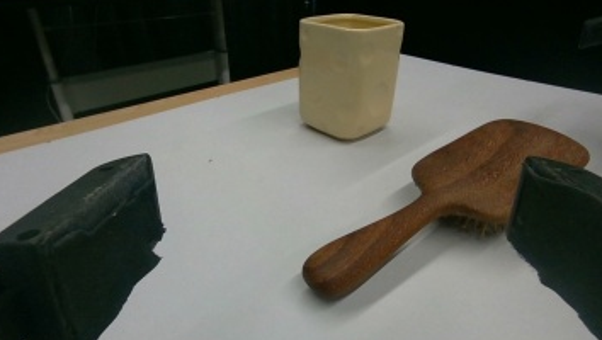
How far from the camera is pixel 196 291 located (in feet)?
0.694

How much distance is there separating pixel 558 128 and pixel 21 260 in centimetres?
50.9

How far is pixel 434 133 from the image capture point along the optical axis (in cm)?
40.9

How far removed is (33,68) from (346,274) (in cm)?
167.3

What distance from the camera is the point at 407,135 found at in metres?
0.402

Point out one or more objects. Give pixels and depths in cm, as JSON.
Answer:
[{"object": "hairbrush", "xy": [449, 194], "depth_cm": 23.8}]

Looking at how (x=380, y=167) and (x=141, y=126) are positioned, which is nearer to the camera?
(x=380, y=167)

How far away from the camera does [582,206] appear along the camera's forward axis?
6.3cm

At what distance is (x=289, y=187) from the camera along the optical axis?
308 mm

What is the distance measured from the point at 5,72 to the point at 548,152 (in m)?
1.699

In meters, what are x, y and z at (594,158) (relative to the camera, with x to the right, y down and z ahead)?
(0.294, -0.011, 0.360)

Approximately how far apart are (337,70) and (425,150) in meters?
0.119

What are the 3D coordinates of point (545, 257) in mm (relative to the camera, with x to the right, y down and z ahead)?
(50, 18, 73)

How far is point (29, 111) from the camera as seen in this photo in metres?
1.478

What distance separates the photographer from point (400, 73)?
0.611 metres

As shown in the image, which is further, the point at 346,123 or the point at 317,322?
the point at 346,123

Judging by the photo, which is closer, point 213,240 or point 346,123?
point 213,240

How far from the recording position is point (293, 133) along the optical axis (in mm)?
402
